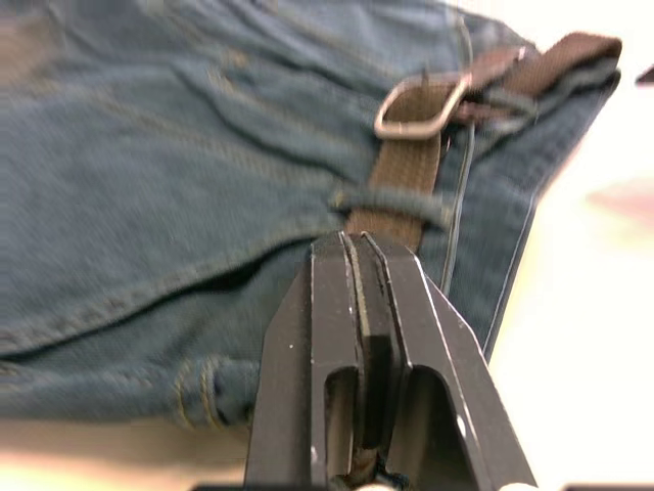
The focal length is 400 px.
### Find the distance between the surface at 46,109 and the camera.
That's 21.8 cm.

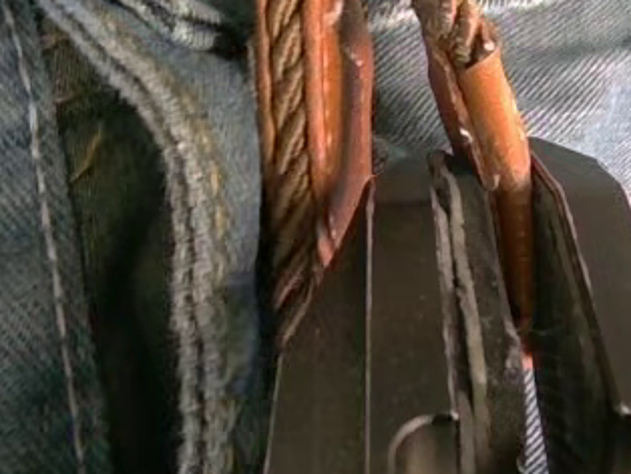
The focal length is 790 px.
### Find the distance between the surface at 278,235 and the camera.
That's 9.2 cm.

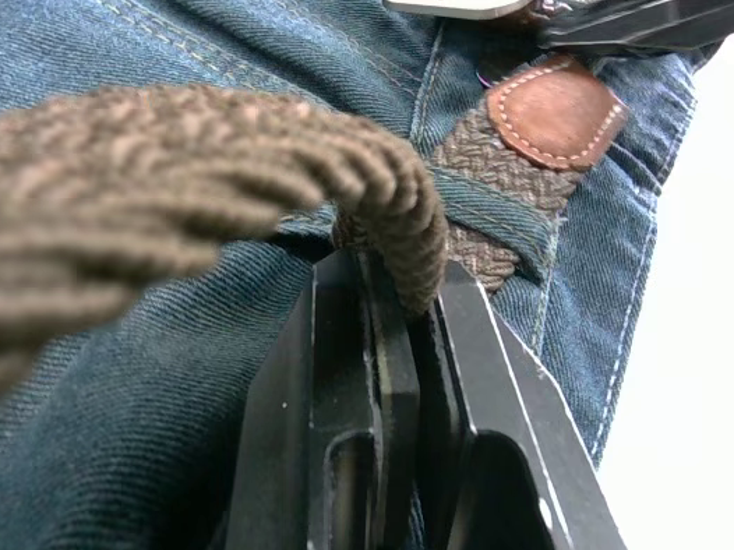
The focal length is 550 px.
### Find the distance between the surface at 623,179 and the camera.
That's 15.1 cm.

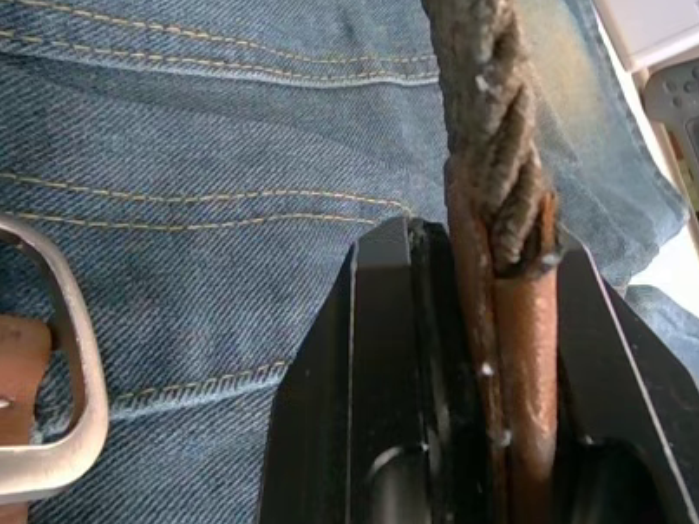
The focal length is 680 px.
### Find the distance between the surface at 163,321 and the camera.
That's 13.3 cm.

